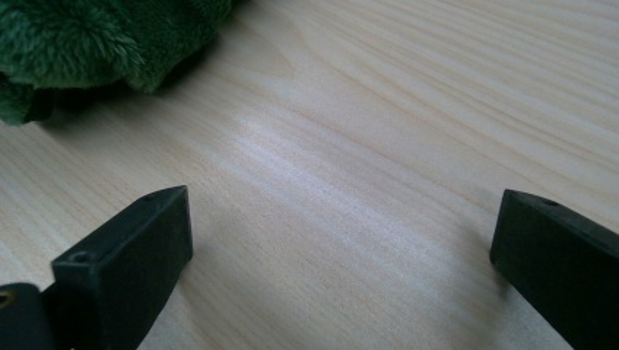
For this image, determine the depth of pixel <393, 25>. Use inches. Format: JSON
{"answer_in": 5.8}
Seen from the camera, which is farther off, pixel <34, 148> or pixel <227, 276>? Format: JSON
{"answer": "pixel <34, 148>"}
Between pixel <100, 69> and pixel <272, 26>, what's closest to the camera? Format: JSON
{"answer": "pixel <100, 69>"}
What's the range from the camera to pixel <248, 54> in inches? Format: JSON
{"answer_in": 5.4}
Does the gap between the lens and pixel <164, 142> exceed 9 inches? Format: JSON
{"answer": false}
